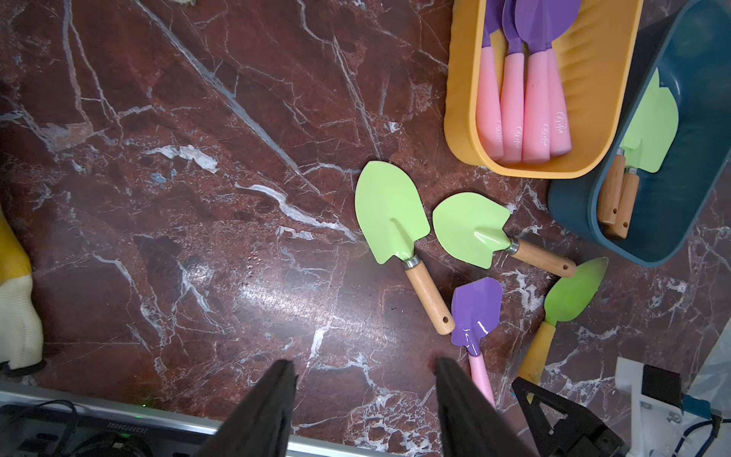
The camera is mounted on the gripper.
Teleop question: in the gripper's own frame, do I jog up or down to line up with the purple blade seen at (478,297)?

down

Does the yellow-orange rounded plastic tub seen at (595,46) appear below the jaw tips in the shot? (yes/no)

No.

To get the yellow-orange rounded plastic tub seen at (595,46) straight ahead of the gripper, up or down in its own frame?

up

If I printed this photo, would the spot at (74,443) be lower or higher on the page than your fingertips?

Lower.

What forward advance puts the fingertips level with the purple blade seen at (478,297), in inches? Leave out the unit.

7

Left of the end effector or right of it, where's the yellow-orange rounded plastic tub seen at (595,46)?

right

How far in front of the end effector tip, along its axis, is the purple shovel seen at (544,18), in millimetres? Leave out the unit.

250

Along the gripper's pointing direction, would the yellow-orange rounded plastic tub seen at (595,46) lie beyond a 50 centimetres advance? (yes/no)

No.

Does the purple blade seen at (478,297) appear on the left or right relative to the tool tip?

right

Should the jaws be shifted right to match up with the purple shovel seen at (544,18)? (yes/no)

Yes.

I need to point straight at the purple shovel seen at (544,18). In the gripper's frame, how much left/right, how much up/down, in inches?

7 to the right / 6 up

